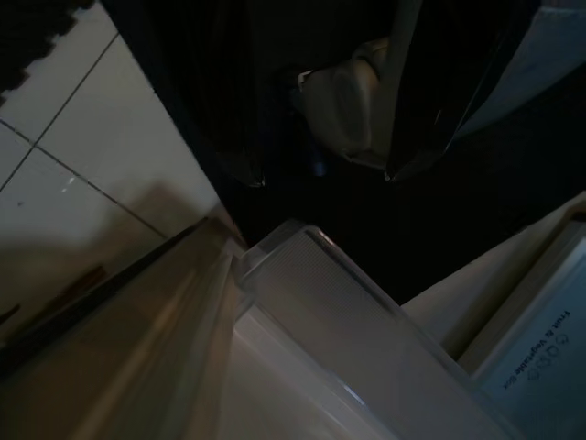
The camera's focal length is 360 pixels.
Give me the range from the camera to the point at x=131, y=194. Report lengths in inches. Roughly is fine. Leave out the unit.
24
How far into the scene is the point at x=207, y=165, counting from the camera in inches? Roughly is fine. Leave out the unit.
24
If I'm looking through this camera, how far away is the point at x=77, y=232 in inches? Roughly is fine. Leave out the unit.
24
